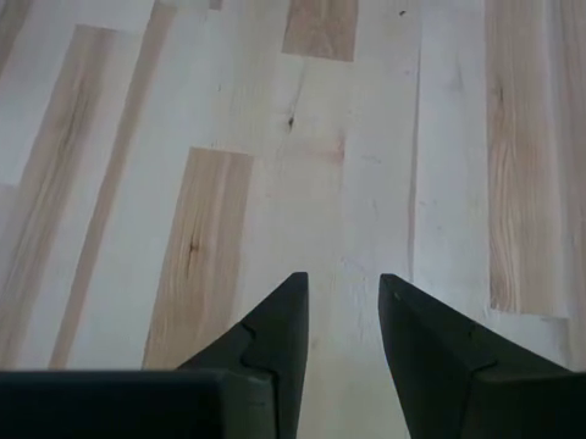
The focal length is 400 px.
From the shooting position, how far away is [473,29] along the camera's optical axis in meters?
0.263

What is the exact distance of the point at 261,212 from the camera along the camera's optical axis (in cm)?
22.2

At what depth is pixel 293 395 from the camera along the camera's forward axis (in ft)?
0.252

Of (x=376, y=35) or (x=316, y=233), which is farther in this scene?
(x=376, y=35)

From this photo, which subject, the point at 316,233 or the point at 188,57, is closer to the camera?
the point at 316,233

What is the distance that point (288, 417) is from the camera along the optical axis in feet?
0.240

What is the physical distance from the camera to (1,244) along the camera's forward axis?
0.702 feet

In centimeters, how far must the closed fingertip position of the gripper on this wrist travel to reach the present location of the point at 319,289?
10.2

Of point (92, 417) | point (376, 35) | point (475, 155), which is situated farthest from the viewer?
point (376, 35)

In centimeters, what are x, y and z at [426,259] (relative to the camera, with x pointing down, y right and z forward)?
(2.2, 7.3, 21.5)

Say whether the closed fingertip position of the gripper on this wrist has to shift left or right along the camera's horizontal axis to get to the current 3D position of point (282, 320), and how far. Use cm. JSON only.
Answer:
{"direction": "left", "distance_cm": 1.7}

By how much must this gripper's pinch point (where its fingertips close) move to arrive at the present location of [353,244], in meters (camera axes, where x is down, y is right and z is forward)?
(-0.005, 0.018, 0.108)

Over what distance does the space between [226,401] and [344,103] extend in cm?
22.8

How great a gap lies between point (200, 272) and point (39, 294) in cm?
8.1

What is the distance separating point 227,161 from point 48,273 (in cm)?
11.0

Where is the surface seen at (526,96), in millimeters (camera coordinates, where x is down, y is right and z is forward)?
(-79, 150, 248)

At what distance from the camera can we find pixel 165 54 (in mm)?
252

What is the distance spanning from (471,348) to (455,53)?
0.246m

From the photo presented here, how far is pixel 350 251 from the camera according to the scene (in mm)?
216

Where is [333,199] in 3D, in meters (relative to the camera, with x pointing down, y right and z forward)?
(-0.011, 0.023, 0.225)

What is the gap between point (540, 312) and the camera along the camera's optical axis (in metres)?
0.207

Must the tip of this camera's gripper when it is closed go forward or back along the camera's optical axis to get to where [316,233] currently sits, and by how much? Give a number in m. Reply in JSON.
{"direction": "forward", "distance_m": 0.110}

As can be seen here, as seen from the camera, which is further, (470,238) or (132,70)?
(132,70)

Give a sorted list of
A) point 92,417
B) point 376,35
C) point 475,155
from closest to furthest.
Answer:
point 92,417
point 475,155
point 376,35

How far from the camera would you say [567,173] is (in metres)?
0.232

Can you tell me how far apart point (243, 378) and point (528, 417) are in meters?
0.034

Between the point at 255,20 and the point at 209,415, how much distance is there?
0.270 meters
